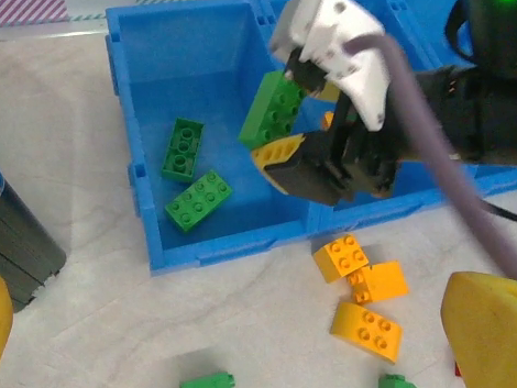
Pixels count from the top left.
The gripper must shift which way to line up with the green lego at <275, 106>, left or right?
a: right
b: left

a

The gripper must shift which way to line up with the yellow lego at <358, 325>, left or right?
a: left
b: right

b

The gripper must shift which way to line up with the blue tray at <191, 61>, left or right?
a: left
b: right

a

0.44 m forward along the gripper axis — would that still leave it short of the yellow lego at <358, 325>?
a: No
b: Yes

a

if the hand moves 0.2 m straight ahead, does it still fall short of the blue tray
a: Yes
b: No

a

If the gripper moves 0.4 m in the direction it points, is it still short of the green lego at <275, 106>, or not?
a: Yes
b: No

b

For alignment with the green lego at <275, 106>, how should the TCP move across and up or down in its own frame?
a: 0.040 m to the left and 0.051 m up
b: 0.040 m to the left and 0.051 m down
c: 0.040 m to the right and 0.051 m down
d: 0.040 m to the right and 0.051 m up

c

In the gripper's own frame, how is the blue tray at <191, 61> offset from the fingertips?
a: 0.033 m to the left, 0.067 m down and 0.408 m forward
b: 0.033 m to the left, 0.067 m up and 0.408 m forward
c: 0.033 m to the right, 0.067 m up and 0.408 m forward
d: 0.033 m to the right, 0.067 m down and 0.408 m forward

a

